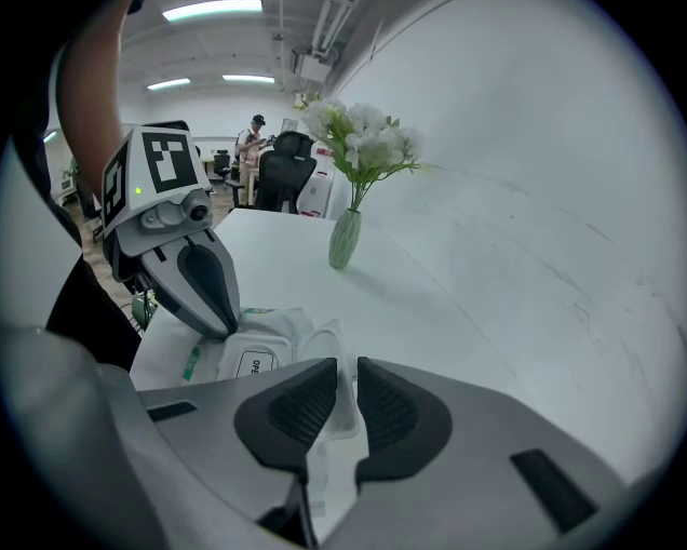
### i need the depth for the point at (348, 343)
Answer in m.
0.23 meters

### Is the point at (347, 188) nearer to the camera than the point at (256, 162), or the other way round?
the point at (347, 188)

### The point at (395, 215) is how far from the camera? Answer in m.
0.67 meters

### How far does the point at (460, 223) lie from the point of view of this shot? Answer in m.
0.39 meters

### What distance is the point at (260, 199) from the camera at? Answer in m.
1.21 meters

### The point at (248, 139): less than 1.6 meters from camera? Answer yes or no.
no

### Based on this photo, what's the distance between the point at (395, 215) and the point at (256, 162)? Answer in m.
3.00 meters

